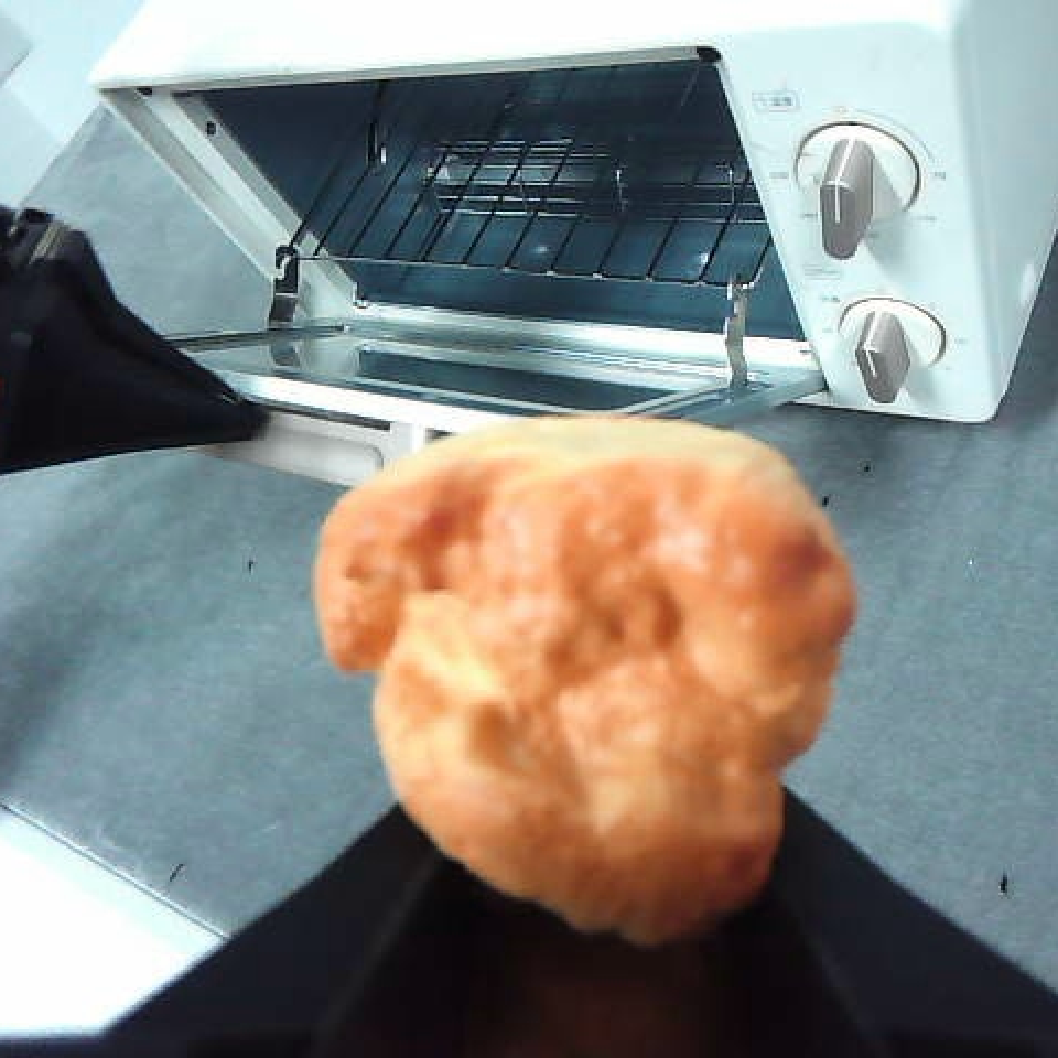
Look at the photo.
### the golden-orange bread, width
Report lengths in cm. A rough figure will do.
About 5 centimetres

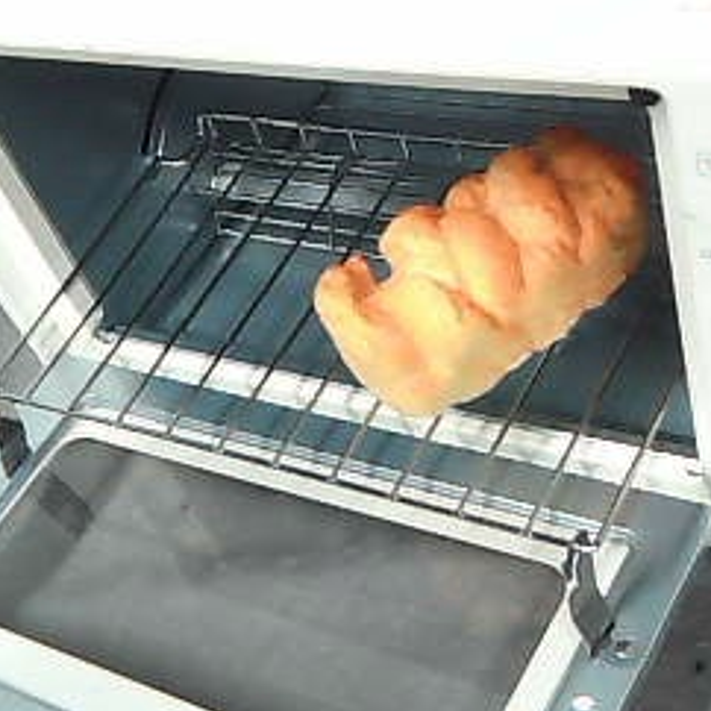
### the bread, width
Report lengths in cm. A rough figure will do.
About 5 centimetres

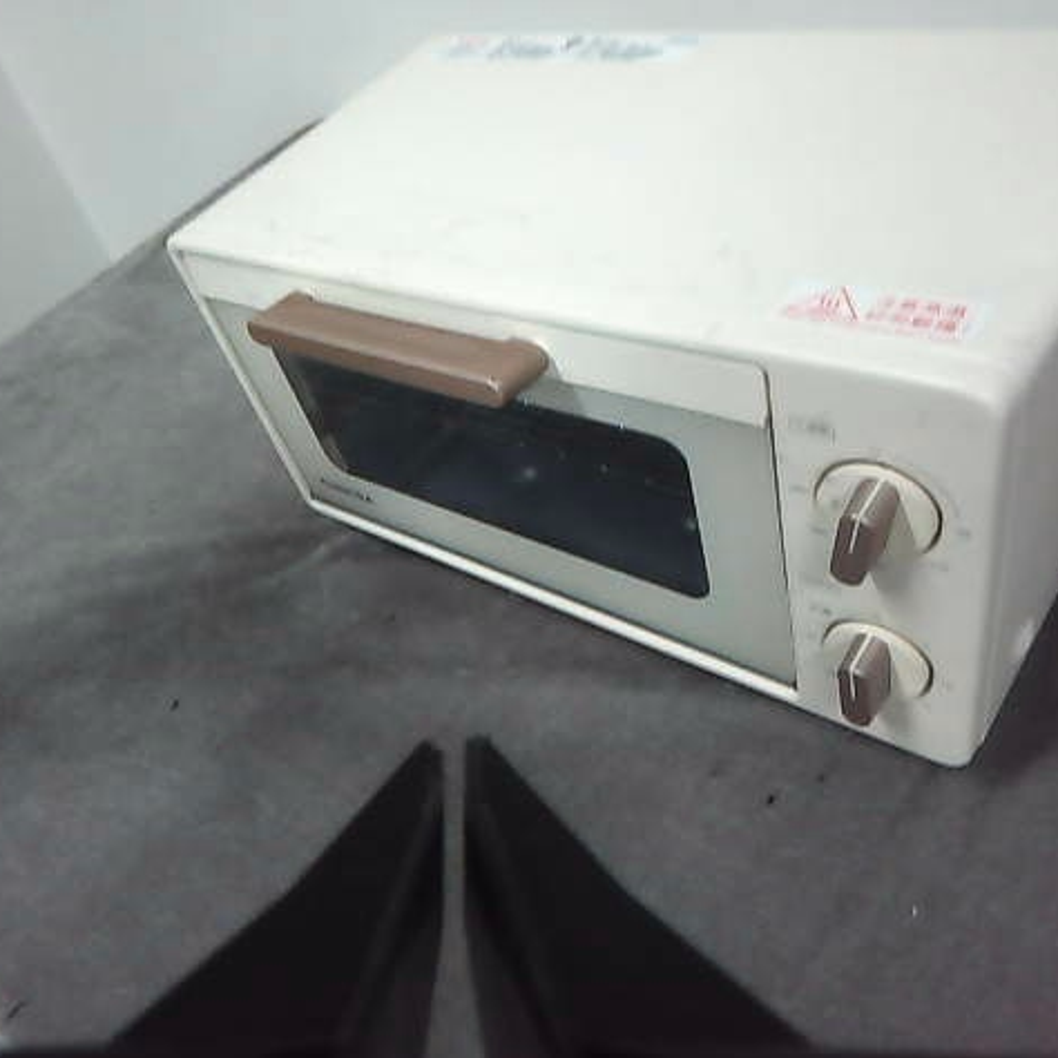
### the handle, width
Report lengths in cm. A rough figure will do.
About 2 centimetres

